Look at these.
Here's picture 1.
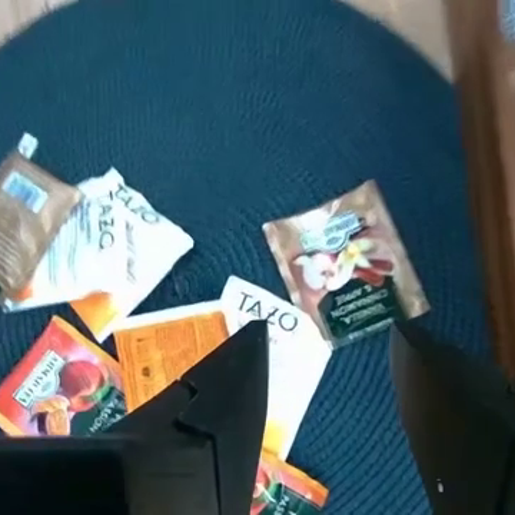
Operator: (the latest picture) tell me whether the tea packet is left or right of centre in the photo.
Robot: Right.
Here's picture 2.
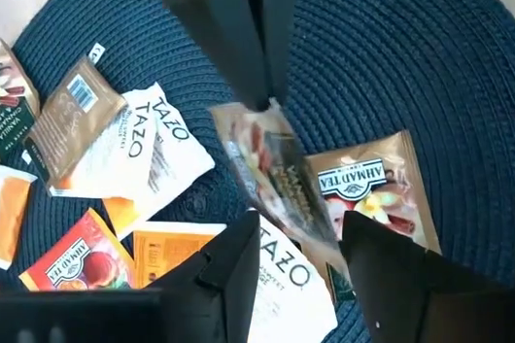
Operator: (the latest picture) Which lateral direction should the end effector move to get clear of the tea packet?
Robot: Right.
